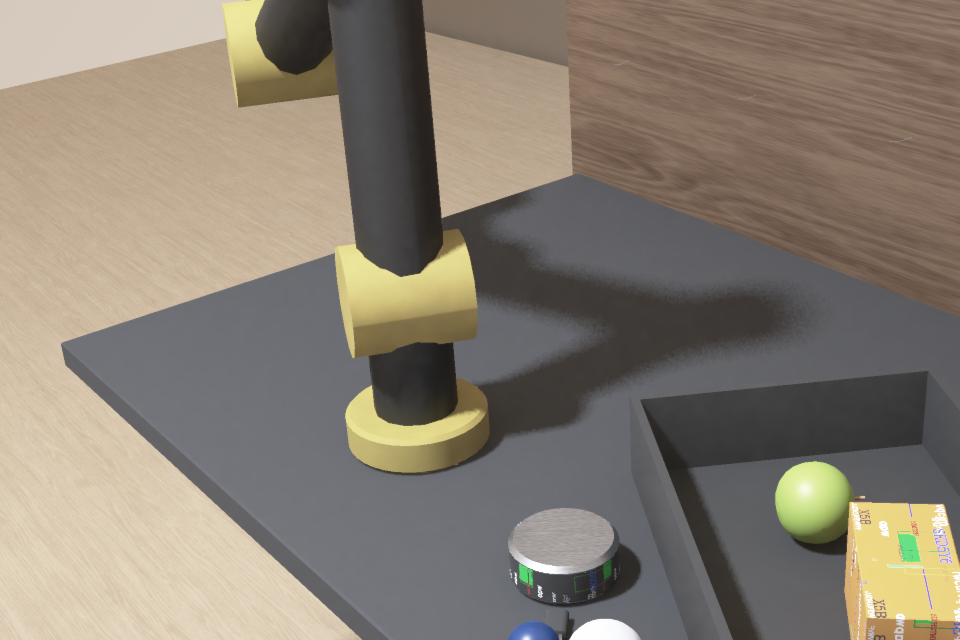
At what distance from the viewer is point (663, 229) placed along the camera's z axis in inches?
66.71

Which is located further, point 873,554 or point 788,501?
point 788,501

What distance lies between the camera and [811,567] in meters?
1.073

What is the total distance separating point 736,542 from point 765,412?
0.134 metres

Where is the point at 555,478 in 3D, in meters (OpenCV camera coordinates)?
(0.065, 0.136, 1.214)

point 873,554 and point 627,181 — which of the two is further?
point 627,181

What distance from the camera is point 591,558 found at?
1048mm

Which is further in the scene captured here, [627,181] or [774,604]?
[627,181]

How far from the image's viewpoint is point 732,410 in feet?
3.899

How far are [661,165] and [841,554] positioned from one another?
75.8 cm

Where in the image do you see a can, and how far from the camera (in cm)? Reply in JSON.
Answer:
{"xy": [564, 556], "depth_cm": 105.2}

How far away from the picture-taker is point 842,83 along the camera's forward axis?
1.468 meters

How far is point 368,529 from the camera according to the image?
116.3cm

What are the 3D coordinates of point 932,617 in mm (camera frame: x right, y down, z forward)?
(284, 187, 888)

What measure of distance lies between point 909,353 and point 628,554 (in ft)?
1.410

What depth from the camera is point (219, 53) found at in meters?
5.280

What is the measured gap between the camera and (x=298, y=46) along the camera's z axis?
4.151ft

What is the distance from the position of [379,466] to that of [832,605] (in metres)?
0.411
